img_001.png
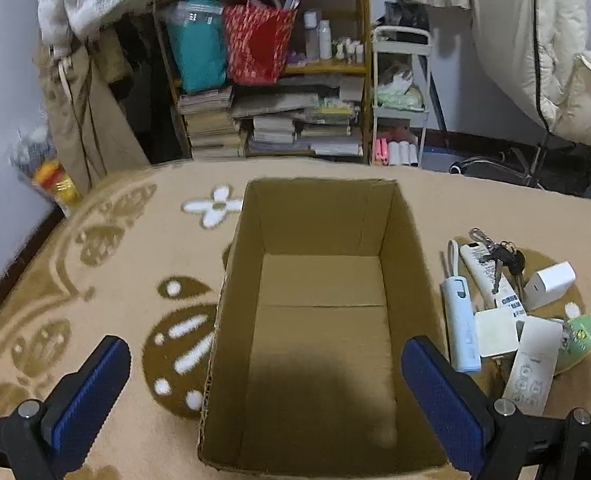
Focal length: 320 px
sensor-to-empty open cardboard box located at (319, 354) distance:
294 mm
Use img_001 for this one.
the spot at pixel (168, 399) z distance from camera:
260 mm
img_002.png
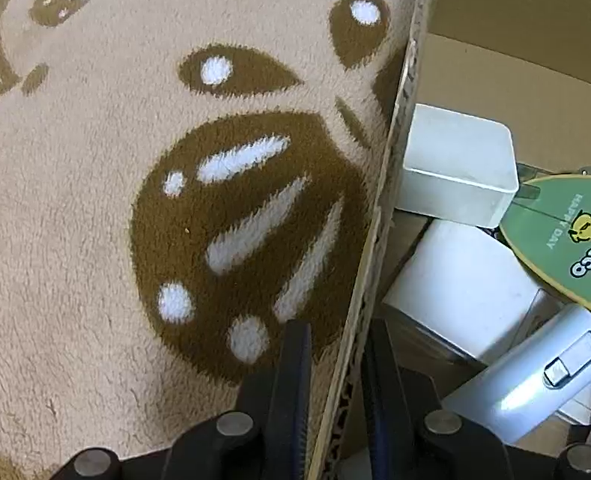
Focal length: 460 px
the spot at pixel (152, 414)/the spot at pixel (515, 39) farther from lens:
The spot at pixel (515, 39)
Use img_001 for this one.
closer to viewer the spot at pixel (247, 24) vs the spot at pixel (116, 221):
The spot at pixel (116, 221)
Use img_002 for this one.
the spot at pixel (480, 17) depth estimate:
204 mm
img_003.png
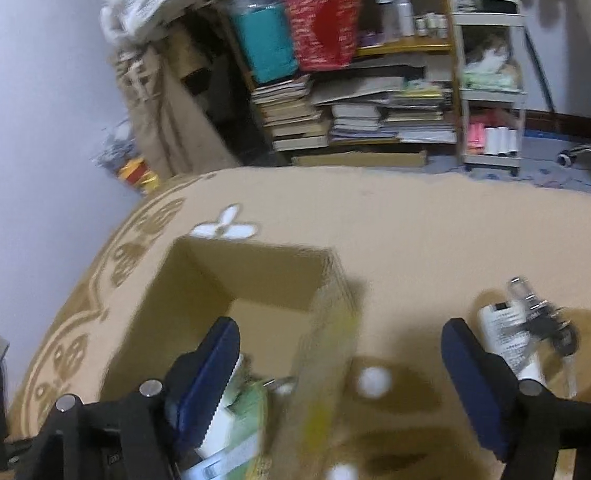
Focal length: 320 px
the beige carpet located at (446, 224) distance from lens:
329 mm
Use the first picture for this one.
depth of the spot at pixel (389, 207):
312 mm
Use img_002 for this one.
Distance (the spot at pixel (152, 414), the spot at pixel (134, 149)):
125 mm
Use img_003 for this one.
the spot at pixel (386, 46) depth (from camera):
808 mm
